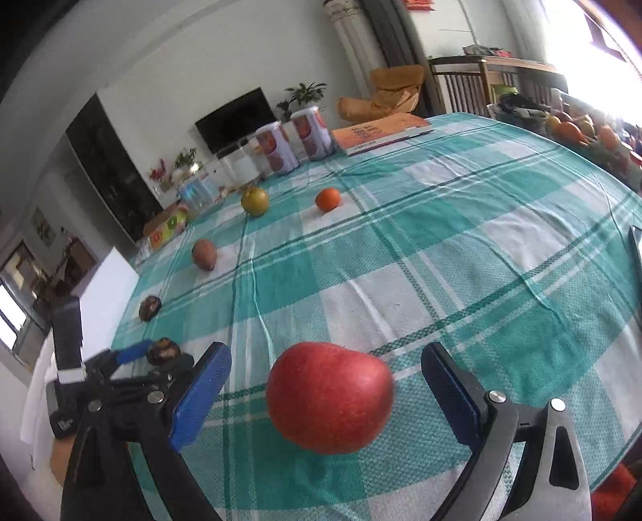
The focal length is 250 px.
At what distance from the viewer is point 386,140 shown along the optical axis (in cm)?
43.4

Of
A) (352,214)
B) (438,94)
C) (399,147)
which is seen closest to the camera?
(352,214)

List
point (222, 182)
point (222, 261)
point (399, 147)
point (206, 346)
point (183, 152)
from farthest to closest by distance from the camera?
point (183, 152), point (222, 182), point (399, 147), point (222, 261), point (206, 346)

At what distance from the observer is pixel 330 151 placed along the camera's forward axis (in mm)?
500

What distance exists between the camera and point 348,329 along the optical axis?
0.608 feet

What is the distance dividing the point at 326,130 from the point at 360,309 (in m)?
0.445

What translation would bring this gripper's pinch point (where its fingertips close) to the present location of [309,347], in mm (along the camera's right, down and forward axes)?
(-8, -2, -14)

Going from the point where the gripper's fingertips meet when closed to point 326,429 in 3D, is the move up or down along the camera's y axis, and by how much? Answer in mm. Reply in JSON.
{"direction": "down", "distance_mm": 31}

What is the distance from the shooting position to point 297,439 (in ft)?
0.321

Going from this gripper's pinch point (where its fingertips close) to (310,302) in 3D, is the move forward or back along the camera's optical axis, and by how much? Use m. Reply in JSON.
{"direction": "forward", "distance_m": 0.090}

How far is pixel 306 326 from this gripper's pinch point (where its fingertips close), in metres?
0.075

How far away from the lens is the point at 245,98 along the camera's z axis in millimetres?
2116

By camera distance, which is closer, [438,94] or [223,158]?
[223,158]

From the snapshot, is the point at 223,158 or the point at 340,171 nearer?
the point at 340,171

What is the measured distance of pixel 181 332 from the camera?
25.8 centimetres

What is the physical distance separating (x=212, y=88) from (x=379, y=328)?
309.9 centimetres

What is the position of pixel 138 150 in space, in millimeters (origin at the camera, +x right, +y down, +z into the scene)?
(-2343, -1574, 2146)

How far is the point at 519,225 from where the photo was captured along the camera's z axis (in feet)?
0.612

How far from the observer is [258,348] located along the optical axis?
20.1 cm

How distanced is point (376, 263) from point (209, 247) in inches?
9.40

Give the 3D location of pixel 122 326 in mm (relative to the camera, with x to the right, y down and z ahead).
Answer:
(-372, 94, 336)

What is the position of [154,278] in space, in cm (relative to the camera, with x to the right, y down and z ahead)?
(-34.3, 0.5, 41.3)

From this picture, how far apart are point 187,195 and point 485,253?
1.961ft

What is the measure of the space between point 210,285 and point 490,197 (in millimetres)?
366

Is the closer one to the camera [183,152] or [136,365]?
[136,365]

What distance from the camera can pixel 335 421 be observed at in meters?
0.093

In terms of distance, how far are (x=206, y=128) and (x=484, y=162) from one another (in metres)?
2.931
